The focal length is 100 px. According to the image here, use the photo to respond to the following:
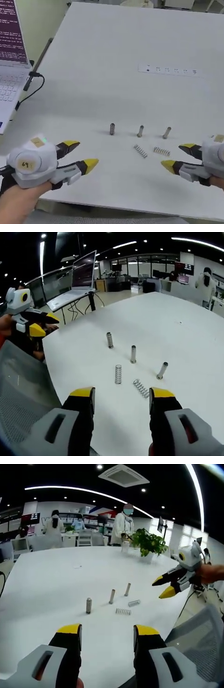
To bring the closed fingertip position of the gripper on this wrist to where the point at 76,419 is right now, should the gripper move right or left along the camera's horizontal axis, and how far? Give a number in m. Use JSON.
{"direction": "left", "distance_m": 0.040}

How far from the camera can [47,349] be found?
379 mm

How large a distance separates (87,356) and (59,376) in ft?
0.388

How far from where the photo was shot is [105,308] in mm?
638

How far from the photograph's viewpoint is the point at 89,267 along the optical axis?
424mm

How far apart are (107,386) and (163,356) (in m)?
0.187

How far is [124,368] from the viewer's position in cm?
26.4

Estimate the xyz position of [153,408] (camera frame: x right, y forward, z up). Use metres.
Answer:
(0.034, 0.065, -0.055)

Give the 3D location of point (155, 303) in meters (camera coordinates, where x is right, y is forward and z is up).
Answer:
(0.317, 0.644, 0.309)

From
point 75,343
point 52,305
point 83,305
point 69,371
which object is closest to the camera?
point 69,371

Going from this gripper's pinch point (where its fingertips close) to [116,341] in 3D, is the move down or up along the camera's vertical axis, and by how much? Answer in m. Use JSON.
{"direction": "up", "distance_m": 0.072}

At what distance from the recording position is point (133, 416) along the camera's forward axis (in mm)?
163

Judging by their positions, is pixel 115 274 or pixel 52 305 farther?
pixel 115 274

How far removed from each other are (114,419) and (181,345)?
323 mm

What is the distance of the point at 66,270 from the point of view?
4142 millimetres

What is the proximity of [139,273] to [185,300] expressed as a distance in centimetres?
518.1

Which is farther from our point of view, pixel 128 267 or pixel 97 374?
pixel 128 267

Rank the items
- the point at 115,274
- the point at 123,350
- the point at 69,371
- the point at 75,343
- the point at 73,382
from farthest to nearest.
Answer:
the point at 115,274 > the point at 75,343 > the point at 123,350 > the point at 69,371 > the point at 73,382

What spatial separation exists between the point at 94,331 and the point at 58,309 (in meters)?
0.221

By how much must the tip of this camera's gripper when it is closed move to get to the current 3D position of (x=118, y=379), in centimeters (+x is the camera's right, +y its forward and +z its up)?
(0.2, 11.5, -2.5)

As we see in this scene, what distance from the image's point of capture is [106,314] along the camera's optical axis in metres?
0.554

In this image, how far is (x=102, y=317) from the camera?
1.741 feet

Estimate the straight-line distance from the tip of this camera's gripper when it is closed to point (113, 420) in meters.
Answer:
0.104

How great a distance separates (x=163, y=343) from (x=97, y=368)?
9.31 inches

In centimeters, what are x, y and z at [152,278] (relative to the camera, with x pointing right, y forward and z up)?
(198.4, 393.6, 342.1)

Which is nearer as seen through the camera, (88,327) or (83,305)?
(88,327)

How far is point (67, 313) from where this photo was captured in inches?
115.65
